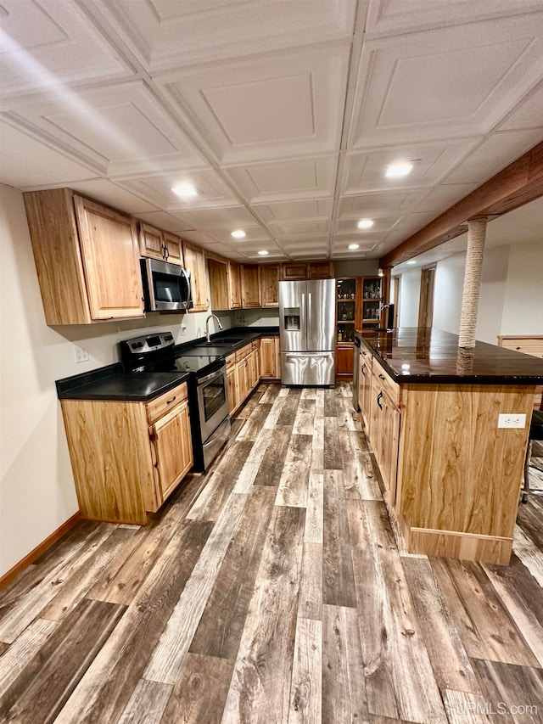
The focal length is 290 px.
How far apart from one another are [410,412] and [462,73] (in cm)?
142

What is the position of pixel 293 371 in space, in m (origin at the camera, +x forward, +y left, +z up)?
(4.98, -0.39, -0.16)

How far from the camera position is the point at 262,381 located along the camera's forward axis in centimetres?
544

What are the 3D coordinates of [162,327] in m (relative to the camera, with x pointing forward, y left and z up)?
(3.14, 1.18, 0.38)

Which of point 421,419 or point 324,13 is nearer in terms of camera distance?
point 324,13

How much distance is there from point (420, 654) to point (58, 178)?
2885 mm

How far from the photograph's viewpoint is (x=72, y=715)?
1065 mm

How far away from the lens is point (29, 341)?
5.72 feet

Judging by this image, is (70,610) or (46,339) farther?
(46,339)

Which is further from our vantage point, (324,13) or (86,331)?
(86,331)

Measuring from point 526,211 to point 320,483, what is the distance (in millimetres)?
2881

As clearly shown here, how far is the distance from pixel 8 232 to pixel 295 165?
166 cm

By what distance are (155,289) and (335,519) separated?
2.26 meters

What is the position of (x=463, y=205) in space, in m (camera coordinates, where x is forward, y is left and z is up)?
(2.17, -1.44, 1.17)

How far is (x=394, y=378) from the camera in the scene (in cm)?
160

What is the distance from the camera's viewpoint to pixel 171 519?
6.80ft

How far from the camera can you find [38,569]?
67.2 inches

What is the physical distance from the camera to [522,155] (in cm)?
154

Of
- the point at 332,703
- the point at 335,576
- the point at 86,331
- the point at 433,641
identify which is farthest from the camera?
the point at 86,331

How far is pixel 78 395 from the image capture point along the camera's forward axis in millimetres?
1917

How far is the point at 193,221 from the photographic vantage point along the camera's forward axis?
2.54 meters

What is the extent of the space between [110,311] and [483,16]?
2179 mm

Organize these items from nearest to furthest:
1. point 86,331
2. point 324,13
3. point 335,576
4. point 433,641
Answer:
point 324,13 → point 433,641 → point 335,576 → point 86,331
